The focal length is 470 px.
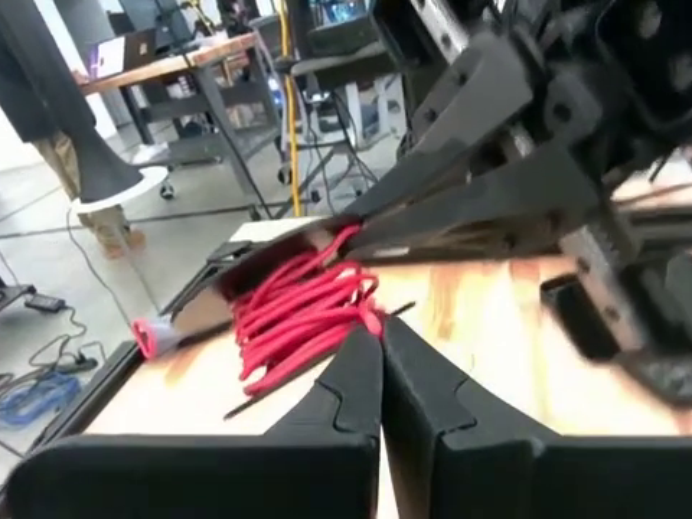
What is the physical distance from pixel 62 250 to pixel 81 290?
95.5 cm

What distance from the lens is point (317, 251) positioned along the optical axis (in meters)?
0.15

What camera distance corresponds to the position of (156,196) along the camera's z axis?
13.778ft

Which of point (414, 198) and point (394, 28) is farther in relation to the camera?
point (394, 28)

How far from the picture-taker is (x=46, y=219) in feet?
13.54

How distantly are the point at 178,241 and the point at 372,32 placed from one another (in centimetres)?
260.3

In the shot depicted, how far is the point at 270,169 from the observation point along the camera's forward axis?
360.3 cm

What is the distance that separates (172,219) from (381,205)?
146.80 inches

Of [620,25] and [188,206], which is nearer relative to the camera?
[620,25]

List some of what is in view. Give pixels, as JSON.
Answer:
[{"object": "red cord", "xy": [359, 306]}]

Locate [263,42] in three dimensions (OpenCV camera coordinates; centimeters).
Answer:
(-45.3, -118.3, 254.1)

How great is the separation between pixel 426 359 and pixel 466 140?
0.314 feet

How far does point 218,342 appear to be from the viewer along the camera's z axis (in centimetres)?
62.5

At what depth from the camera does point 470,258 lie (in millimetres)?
638

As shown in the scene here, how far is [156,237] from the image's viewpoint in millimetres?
3373

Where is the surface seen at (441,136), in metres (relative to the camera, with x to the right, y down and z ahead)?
(0.032, -0.041, 0.157)

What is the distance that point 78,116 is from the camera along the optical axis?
180.3 cm

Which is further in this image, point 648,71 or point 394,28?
point 394,28
